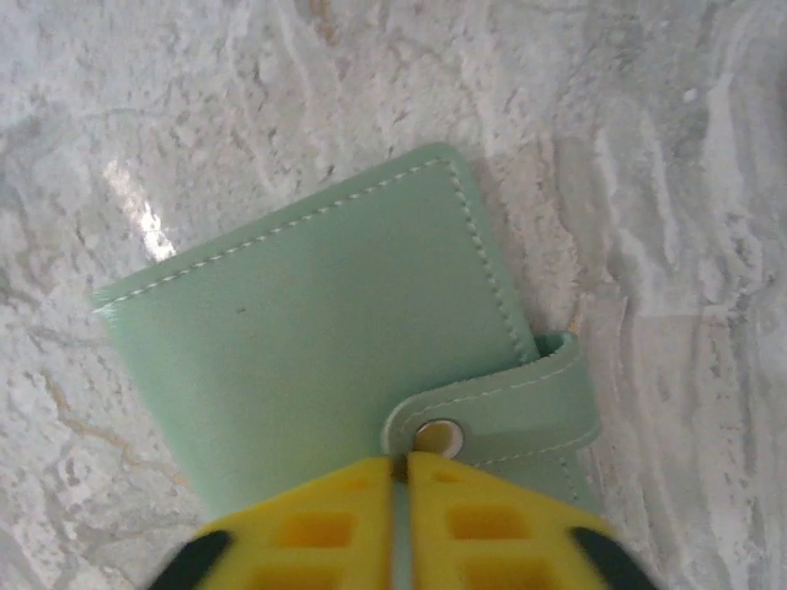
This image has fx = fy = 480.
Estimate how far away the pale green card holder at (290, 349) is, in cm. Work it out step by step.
Physical size ≈ 8.4 cm
Opposite edges: (184, 470), (524, 319)
Size in the image = √((524 − 184)² + (470 − 319)²) = 372 px
Distance from the camera = focal length × physical size ÷ size in the image = 480 × 8.4 ÷ 372 = 10.8 cm
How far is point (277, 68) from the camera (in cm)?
9.6
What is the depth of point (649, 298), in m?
0.105
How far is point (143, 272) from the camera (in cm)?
10.1
